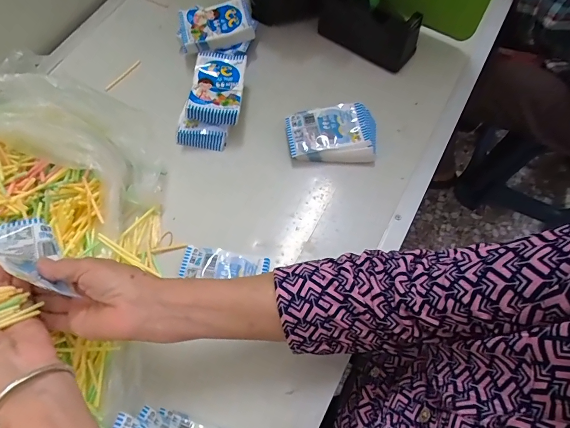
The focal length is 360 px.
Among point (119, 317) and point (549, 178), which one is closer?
point (119, 317)

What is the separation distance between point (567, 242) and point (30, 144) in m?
0.518

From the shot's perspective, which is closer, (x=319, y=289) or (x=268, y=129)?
(x=319, y=289)

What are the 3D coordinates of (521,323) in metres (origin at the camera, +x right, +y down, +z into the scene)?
(0.151, 0.070, 0.230)

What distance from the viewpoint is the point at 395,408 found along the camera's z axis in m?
0.334

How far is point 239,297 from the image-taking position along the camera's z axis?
1.017ft

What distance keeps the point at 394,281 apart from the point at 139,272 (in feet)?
0.713

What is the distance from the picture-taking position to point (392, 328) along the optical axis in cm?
30.2

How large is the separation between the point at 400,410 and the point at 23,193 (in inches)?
18.50

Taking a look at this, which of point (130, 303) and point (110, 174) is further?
point (110, 174)

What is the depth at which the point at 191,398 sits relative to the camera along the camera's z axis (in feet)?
1.253

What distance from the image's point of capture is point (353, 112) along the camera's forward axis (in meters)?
0.502

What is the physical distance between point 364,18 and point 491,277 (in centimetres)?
46.3

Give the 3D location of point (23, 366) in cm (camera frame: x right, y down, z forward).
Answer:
(-19.6, 11.4, 27.1)

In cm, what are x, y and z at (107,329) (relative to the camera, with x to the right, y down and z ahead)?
(-14.7, 9.6, 30.1)

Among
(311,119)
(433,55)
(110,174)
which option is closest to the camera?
(110,174)

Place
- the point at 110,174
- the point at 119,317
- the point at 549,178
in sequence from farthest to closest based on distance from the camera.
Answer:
the point at 549,178 > the point at 110,174 > the point at 119,317

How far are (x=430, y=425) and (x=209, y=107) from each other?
0.425m

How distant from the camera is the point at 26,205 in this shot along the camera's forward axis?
426mm

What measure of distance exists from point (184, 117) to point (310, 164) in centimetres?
18.3

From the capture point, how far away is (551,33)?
0.567m

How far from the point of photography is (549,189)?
1.230 meters

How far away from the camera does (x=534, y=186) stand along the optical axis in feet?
3.947
